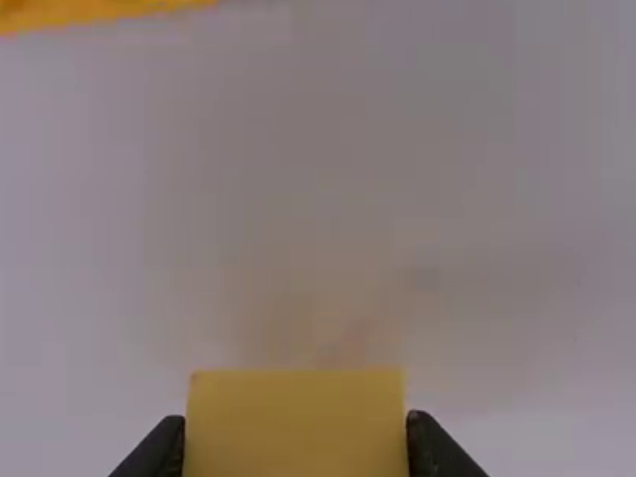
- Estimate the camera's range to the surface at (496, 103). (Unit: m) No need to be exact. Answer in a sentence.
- The surface at (496, 103) lies at roughly 0.10 m from the camera.
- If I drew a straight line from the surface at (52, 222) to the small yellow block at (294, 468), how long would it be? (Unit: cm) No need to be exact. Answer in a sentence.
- The distance separating the surface at (52, 222) and the small yellow block at (294, 468) is roughly 7 cm.
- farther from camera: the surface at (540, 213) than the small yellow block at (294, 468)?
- Yep
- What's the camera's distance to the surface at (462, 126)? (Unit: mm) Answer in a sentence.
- The estimated depth of the surface at (462, 126) from the camera is 102 mm.
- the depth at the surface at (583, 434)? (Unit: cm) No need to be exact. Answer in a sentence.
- From where the picture was taken, the surface at (583, 434) is about 14 cm away.
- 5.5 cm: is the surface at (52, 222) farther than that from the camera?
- Yep
